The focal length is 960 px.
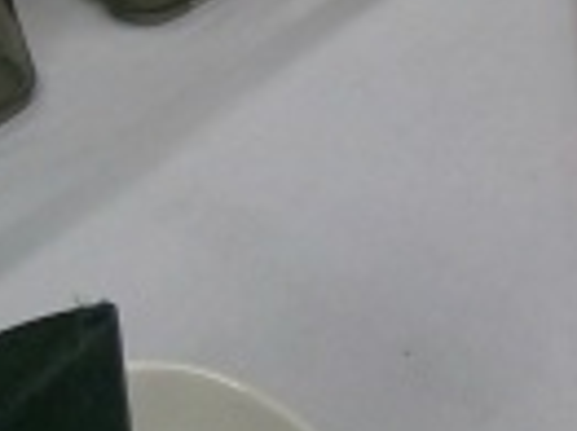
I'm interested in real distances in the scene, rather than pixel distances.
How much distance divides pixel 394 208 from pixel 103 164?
5.8 centimetres

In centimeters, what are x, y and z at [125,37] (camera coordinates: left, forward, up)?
(3.5, 22.8, 3.9)

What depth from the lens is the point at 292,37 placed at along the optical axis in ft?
0.744

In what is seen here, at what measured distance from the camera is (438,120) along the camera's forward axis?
0.207 m

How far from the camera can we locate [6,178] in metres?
0.199

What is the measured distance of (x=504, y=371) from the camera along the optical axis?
163 millimetres

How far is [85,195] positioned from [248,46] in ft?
0.178

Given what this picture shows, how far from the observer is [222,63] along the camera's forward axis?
221 millimetres

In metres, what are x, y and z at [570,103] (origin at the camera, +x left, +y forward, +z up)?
(-0.063, 0.209, 0.025)

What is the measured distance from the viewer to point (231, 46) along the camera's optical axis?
22.5cm

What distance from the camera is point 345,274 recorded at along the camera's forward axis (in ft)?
0.588

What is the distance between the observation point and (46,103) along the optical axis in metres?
0.213

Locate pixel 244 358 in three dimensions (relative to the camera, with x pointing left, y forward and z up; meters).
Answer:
(0.007, 0.168, -0.025)

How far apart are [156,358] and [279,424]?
0.112 feet

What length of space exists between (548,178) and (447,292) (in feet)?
0.124

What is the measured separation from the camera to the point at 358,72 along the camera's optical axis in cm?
21.8

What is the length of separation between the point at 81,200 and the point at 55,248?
0.040 ft
